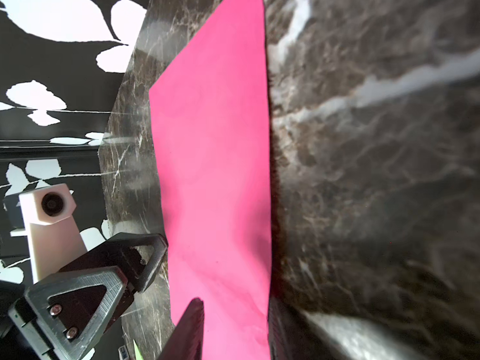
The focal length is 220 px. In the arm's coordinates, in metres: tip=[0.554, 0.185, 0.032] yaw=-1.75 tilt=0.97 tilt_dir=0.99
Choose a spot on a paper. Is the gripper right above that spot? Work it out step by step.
Paper: pixel (209, 106)
Where the gripper would land: (258, 293)
Offset right in the image ≈ -0.038 m
Offset up in the image ≈ 0.086 m
Image right, in the arm's axes = (cos(yaw), sin(yaw)) = (cos(-1.75), sin(-1.75)) = (-0.178, -0.984)
Image up, in the arm's axes = (-sin(yaw), cos(yaw)) = (0.984, -0.178)
Move = offset right × image right + offset up × image up = -0.038 × (-0.178, -0.984) + 0.086 × (0.984, -0.178) = (0.091, 0.022) m
New position = tip + move = (0.554, 0.185) + (0.091, 0.022) = (0.645, 0.207) m
Length of the move = √(0.091² + 0.022²) = 0.094 m
Lined up (within 0.02 m)? 0.094 ≥ 0.02, so no
